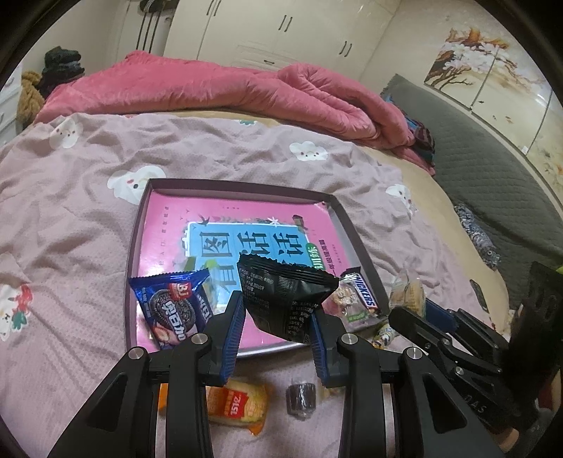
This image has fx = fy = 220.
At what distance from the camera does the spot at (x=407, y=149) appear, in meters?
Its depth is about 1.116 m.
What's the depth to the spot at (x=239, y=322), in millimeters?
Approximately 100 mm.
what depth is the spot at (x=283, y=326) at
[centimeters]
Maybe 11.1 cm.
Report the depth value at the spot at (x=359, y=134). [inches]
Maybe 30.5 in.
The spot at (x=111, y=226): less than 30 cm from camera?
Yes.
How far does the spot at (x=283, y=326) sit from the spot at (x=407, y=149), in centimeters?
About 144.7 cm apart.
